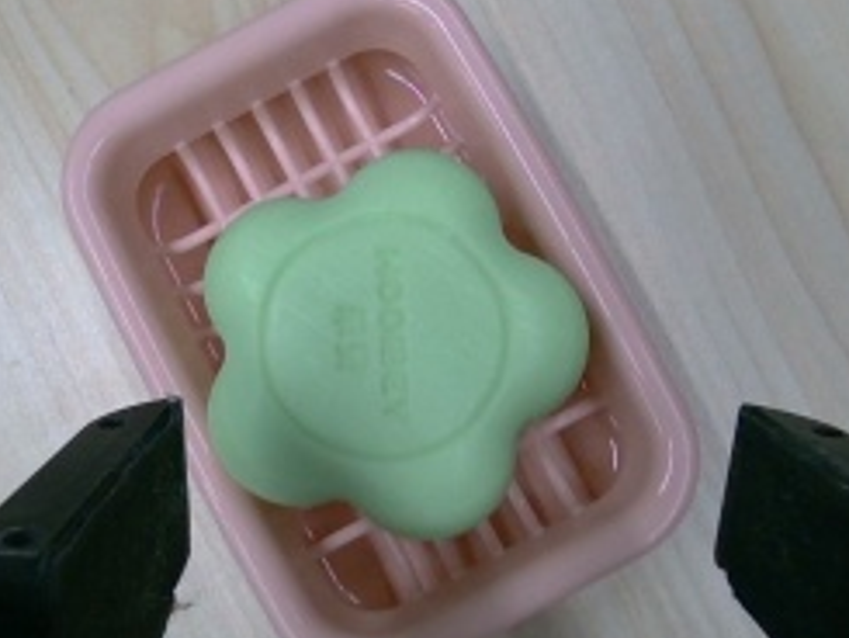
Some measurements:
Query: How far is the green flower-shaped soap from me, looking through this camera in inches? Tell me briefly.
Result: The depth of the green flower-shaped soap is 4.6 inches.
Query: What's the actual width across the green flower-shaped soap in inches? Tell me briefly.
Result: The green flower-shaped soap measures 2.3 inches across.
